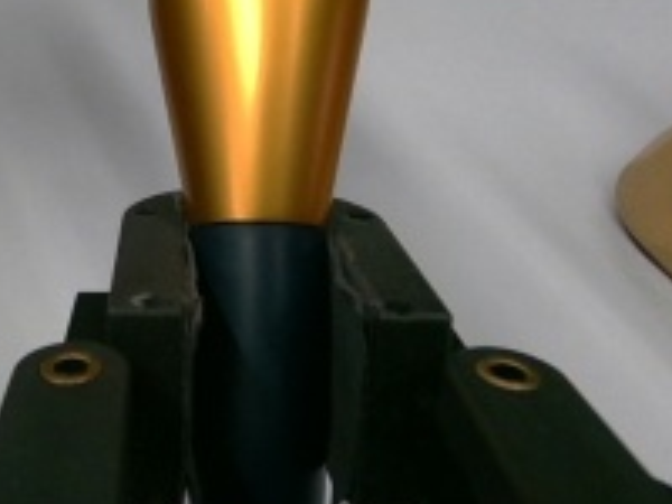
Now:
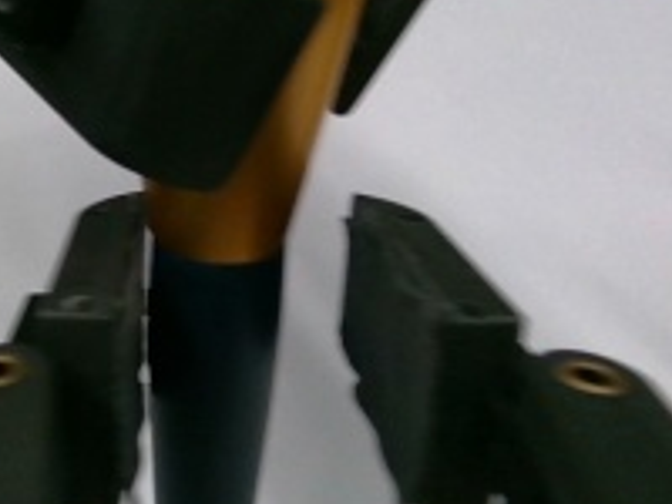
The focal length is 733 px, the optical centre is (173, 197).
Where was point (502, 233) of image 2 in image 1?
[411, 117]
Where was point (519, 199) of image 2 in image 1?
[431, 91]
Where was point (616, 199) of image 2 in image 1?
[517, 94]
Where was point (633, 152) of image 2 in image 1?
[540, 56]
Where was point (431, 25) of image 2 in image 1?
out of view
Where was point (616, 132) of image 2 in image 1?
[529, 38]
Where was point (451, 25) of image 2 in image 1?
out of view
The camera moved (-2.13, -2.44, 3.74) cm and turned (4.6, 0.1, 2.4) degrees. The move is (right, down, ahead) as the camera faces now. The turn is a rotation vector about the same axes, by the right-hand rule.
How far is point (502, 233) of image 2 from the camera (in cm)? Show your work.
Match in image 1: (411, 117)
Lens distortion: small
Without the rotation = (411, 117) rotated by (-4.6, -0.1, -2.4) degrees = (406, 166)
Shift in x = 406 − 502 = -96 px
Pixels from centre = 406 − 173 = 233 px
Depth = (focal length × move right − pixels from centre × move ahead) / shift = (733 × (-2.13) − 233 × 3.74) / (-96) = (-1561.29 − 871.42) / (-96) = -2432.71 / (-96) = 25.3 cm
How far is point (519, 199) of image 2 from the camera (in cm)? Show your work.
Match in image 1: (431, 91)
Lens distortion: small
Without the rotation = (431, 91) rotated by (-4.6, -0.1, -2.4) degrees = (424, 140)
Shift in x = 424 − 519 = -95 px
Pixels from centre = 424 − 173 = 251 px
Depth = (focal length × move right − pixels from centre × move ahead) / shift = (733 × (-2.13) − 251 × 3.74) / (-95) = (-1561.29 − 938.74) / (-95) = -2500.03 / (-95) = 26.3 cm
